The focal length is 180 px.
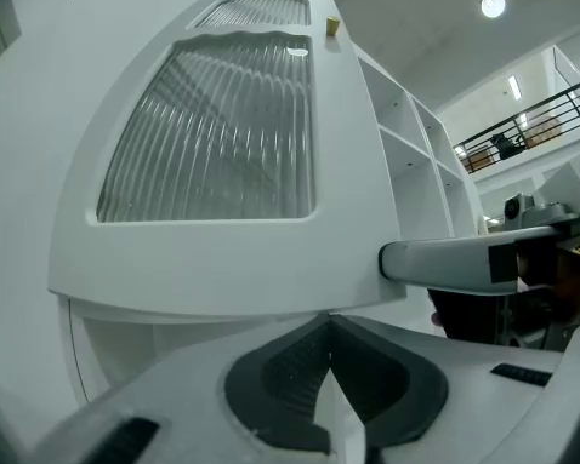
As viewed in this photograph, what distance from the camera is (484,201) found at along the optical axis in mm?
2642

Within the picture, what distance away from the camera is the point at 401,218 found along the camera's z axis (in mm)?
520

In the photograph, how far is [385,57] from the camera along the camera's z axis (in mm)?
3013

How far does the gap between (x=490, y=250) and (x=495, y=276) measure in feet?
0.046

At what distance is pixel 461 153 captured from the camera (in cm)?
309.9

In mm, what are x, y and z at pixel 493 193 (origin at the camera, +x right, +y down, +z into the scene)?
(4294, -822, 2416)

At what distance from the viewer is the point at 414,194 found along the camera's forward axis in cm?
47.2

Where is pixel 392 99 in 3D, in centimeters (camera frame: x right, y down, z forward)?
(36.8, -50.8, 52.7)

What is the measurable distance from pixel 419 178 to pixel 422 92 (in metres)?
5.205

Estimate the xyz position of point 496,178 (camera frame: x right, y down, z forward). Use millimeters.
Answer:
(4228, -1112, 2244)

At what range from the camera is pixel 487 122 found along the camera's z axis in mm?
2448

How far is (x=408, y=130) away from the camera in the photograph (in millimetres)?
482

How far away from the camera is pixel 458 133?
10.571 feet

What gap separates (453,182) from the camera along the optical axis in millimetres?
523
